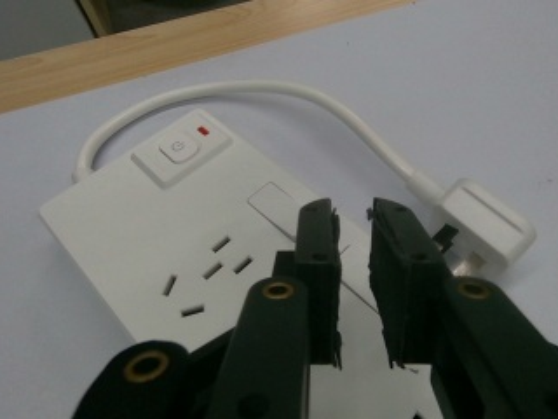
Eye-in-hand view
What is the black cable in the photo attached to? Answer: The cable is actually white, and it's attached to a white power strip.
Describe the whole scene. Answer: A white power strip with a switch and slotted sockets lies at an angle on a pale, plain surface, its cord curving around behind it to a plug on the right. Dark gripper fingers reach in from the bottom of the view, covering part of the strip. A light wood-coloured edge runs across the upper left.
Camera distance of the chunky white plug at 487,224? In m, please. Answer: Close to 0.134m.
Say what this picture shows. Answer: A dark two-fingered gripper is held over a white power strip with a cable and plug, lying on a pale surface.
